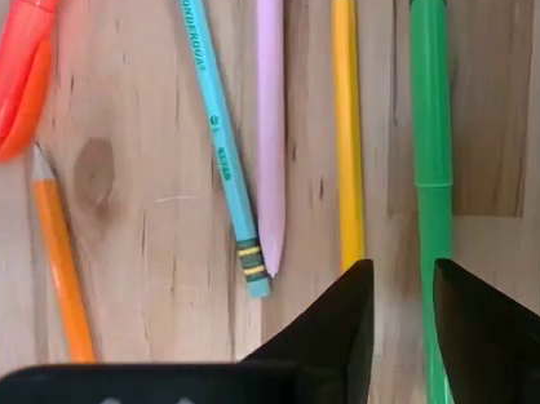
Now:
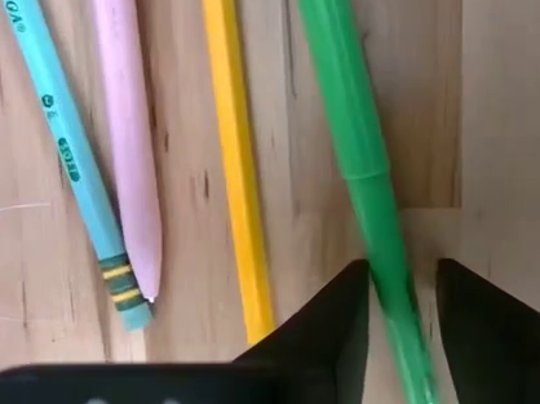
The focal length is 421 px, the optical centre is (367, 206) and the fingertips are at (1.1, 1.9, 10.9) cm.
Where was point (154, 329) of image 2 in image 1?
[269, 299]
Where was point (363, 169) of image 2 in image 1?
[433, 180]
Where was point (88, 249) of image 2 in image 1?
[227, 234]
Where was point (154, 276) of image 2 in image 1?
[276, 257]
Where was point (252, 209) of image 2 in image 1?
[357, 209]
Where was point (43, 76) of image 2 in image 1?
[212, 102]
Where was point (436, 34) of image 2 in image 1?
[509, 80]
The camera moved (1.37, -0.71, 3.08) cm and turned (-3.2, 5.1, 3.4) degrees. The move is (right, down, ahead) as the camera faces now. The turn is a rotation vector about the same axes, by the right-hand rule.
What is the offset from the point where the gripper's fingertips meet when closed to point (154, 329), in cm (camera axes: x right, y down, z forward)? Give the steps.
Match in image 1: (269, 299)
Lens distortion: small
With the camera's turn undone = (269, 299) rotated by (3.2, -5.1, -3.4) degrees = (235, 283)
Shift in x = 235 - 154 = 81 px
Pixels from centre = 235 - 367 = -132 px
Depth = (focal length × move right - pixels from centre × move ahead) / shift = (421 × 1.37 - (-132) × 3.08) / 81 = (576.77 - (-406.56)) / 81 = 983.33 / 81 = 12.1 cm
Right of the camera = (x - centre x) × depth / focal length = (154 - 367) × 12.1 / 421 = -6.1 cm
Down from the camera = (y - centre y) × depth / focal length = (329 - 206) × 12.1 / 421 = 3.5 cm
From the fingertips = (right, down, depth) - fingertips = (-6.1, 3.5, 12.1) - (1.1, 1.9, 10.9) = (-7.2, 1.6, 1.2) cm
Would closing now pinch that exact spot? no
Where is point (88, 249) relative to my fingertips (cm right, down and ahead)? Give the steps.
Match in image 1: (227, 234)
Lens distortion: small
With the camera's turn undone = (227, 234) rotated by (3.2, -5.1, -3.4) degrees = (186, 221)
Shift in x = 186 - 88 = 98 px
Pixels from centre = 186 - 367 = -181 px
Depth = (focal length × move right - pixels from centre × move ahead) / shift = (421 × 1.37 - (-181) × 3.08) / 98 = (576.77 - (-557.48)) / 98 = 1134.25 / 98 = 11.6 cm
Right of the camera = (x - centre x) × depth / focal length = (88 - 367) × 11.6 / 421 = -7.7 cm
Down from the camera = (y - centre y) × depth / focal length = (249 - 206) × 11.6 / 421 = 1.2 cm
From the fingertips = (right, down, depth) - fingertips = (-7.7, 1.2, 11.6) - (1.1, 1.9, 10.9) = (-8.8, -0.7, 0.7) cm
Would closing now pinch that exact spot? no
